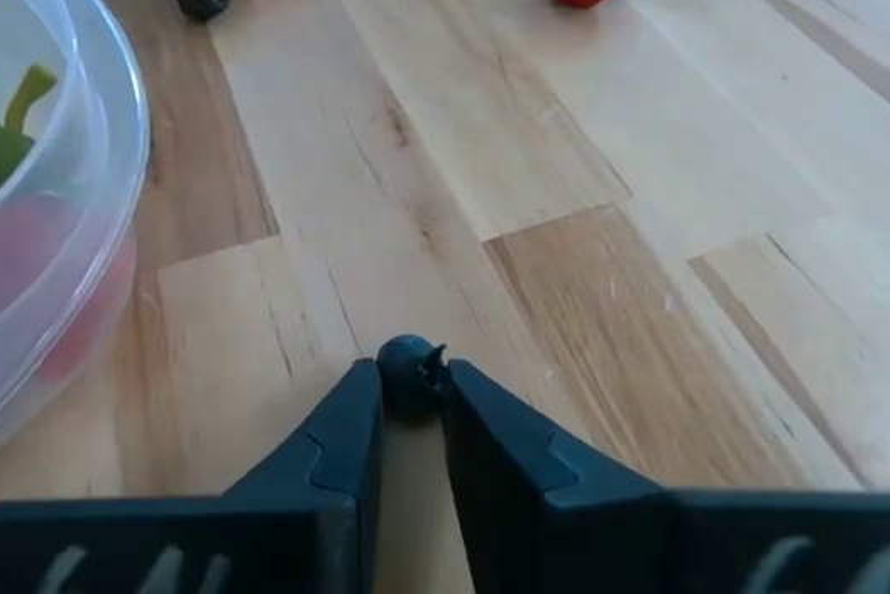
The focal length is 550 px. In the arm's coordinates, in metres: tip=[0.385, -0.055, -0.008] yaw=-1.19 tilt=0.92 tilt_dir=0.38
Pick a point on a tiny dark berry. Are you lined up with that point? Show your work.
Tiny dark berry: pixel (405, 357)
Spot straight below the gripper: (420, 386)
Gap right in the picture ≈ -0.004 m
Gap up in the picture ≈ 0.004 m
Picture right, in the arm's axes = (cos(yaw), sin(yaw)) = (cos(-1.19), sin(-1.19)) = (0.372, -0.928)
Picture up, in the arm's axes = (-sin(yaw), cos(yaw)) = (0.928, 0.372)
Move = gap right × picture right + gap up × picture up = -0.004 × (0.372, -0.928) + 0.004 × (0.928, 0.372) = (0.002, 0.005) m
Goal = tip + move = (0.385, -0.055) + (0.002, 0.005) = (0.387, -0.050) m
Distance to move = √(0.002² + 0.005²) = 0.005 m
Lined up (within 0.02 m)? 0.005 < 0.02, so yes
